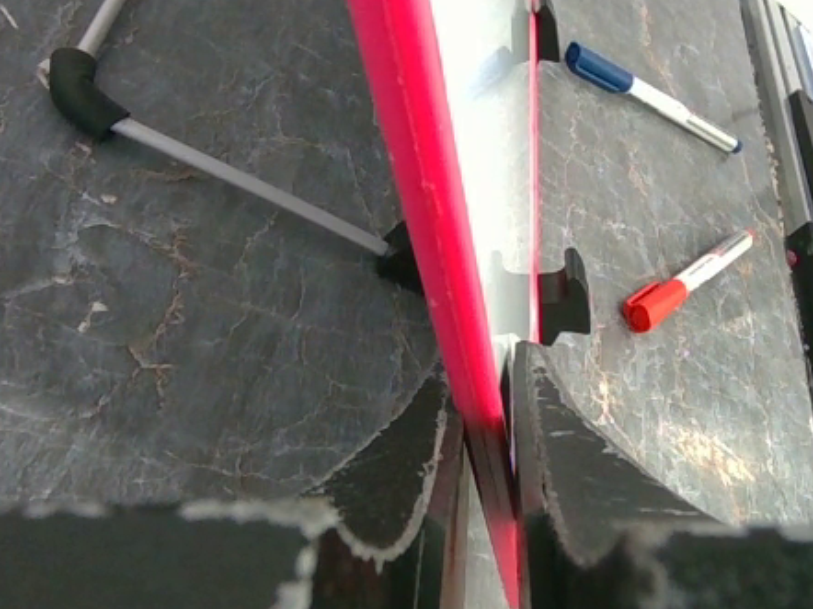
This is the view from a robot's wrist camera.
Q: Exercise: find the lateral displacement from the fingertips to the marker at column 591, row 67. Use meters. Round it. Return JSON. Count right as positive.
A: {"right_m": 0.05}
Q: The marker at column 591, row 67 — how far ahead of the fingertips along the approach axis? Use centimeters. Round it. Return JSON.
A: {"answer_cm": 26}
